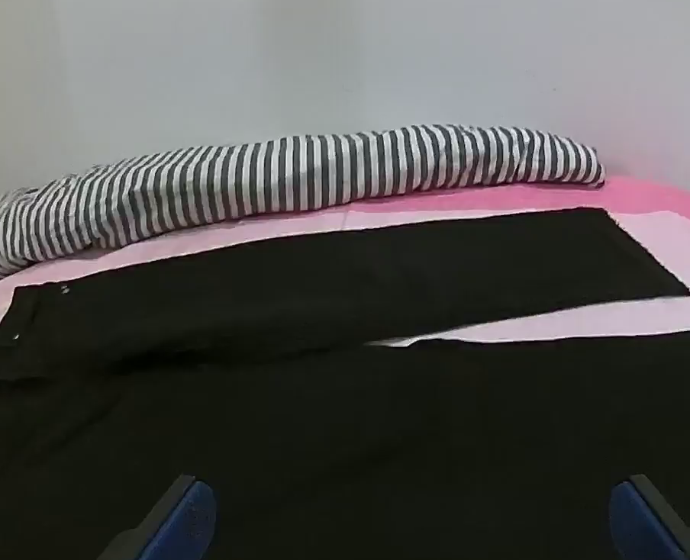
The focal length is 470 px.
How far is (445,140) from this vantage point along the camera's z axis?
23.03 inches

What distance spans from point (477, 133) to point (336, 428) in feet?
1.491

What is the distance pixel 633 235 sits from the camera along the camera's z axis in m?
0.475

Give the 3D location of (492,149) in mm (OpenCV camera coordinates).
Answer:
(188, -176, 580)

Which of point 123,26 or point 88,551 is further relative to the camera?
point 123,26

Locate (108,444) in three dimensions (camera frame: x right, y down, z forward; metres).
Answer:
(-0.183, 0.115, 0.305)

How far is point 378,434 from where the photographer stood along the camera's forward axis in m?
0.284

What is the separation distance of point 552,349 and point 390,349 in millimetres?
125

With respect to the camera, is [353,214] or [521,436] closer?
[521,436]

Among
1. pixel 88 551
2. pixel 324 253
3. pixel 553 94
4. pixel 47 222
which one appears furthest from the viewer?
pixel 553 94

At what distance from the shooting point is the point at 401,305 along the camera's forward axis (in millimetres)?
395

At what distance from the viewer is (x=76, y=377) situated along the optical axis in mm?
368

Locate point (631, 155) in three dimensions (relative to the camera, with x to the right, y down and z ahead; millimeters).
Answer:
(482, -233, 681)

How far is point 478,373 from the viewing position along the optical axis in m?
0.317

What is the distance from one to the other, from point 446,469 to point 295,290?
0.230 meters

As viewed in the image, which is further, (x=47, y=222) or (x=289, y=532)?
(x=47, y=222)

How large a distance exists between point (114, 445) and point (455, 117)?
628mm

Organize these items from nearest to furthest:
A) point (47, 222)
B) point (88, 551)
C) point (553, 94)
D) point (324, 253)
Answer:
point (88, 551) < point (324, 253) < point (47, 222) < point (553, 94)

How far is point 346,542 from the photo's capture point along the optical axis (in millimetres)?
224

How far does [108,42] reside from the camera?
62.0 cm

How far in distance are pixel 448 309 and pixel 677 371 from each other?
196mm

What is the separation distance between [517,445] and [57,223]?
615 mm

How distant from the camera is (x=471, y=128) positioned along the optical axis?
2.077 ft
